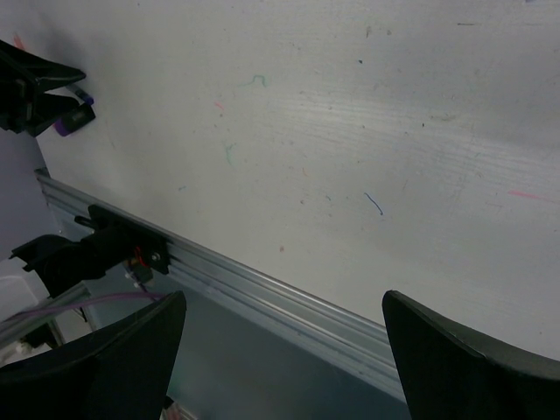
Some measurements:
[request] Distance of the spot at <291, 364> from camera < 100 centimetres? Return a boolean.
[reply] true
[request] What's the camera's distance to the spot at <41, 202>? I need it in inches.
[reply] Maybe 28.8 inches.
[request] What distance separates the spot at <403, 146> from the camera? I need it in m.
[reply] 0.264 metres from the camera.
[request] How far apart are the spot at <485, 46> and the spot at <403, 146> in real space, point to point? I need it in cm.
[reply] Close to 8.1 centimetres.
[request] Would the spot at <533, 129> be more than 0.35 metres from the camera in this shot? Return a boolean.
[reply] false
